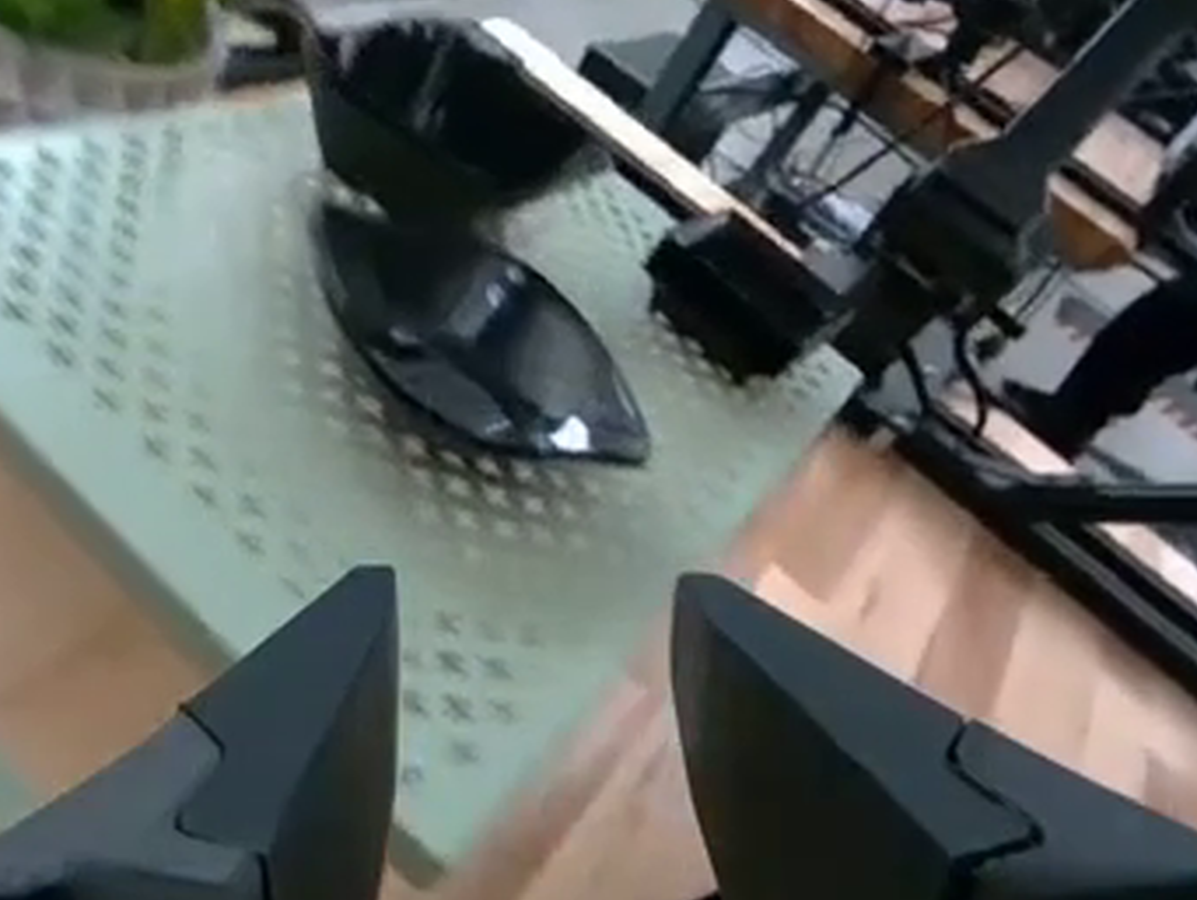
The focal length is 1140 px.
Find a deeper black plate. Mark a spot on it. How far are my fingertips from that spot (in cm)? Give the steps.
Where the fingertips would meet: at (556, 631), depth ≈ 11.0 cm
Deeper black plate: at (481, 348), depth ≈ 29.9 cm
Ahead = object depth - fingertip depth = 29.9 - 11.0 = 18.9 cm
Right of the fingertips ≈ -0.2 cm
Down from the fingertips ≈ -4.1 cm
Total distance = sqrt(ahead^2 + right^2 + down^2) = sqrt(18.9^2 + (-0.2)^2 + (-4.1)^2) = 19.3 cm
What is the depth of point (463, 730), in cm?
24.0
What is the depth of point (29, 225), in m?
0.292
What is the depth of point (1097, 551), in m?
0.731
